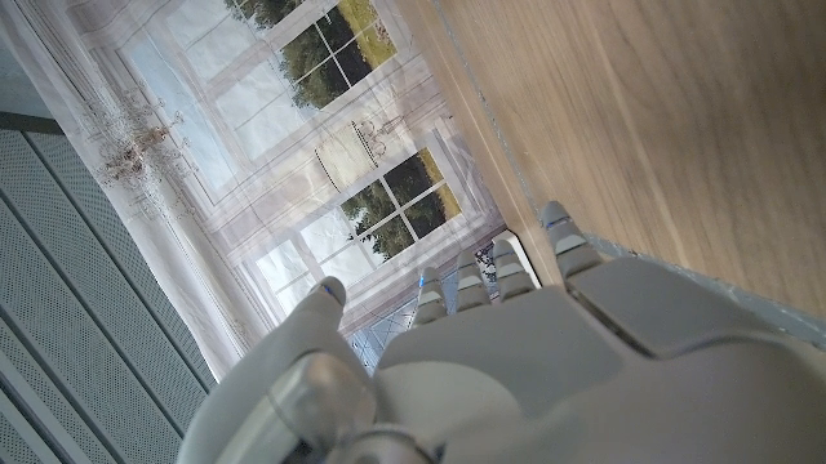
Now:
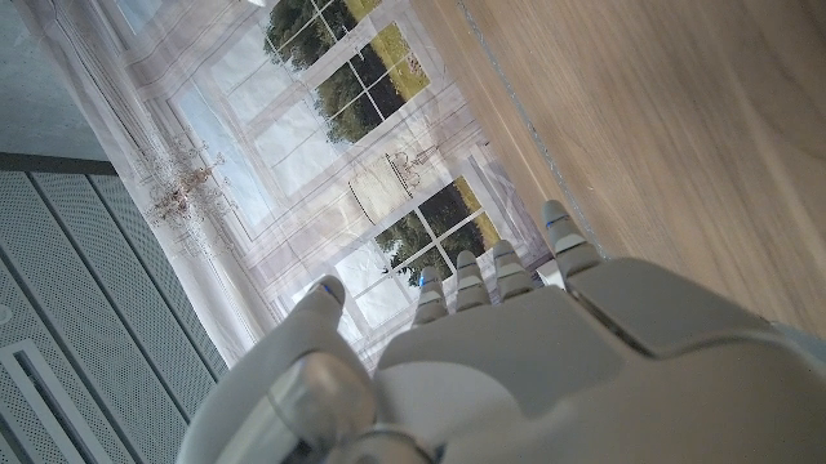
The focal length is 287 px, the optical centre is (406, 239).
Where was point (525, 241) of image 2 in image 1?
[483, 213]
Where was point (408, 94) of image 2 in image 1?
[375, 62]
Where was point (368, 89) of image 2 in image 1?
[335, 54]
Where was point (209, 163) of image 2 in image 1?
[166, 121]
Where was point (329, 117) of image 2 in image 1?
[295, 81]
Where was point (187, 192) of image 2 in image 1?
[142, 151]
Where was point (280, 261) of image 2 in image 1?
[244, 225]
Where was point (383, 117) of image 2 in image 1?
[350, 84]
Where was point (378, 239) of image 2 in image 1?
[344, 206]
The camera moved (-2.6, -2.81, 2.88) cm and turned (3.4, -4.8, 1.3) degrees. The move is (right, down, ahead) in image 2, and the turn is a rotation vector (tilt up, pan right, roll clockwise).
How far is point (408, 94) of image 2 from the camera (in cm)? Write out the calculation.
Same point in image 1: (375, 62)
Lens distortion: small, but non-square pixels can throw off triangulation
Depth: about 63.0 cm
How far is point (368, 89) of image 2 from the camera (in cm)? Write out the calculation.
Same point in image 1: (335, 54)
Lens distortion: small, but non-square pixels can throw off triangulation
Depth: about 64.0 cm
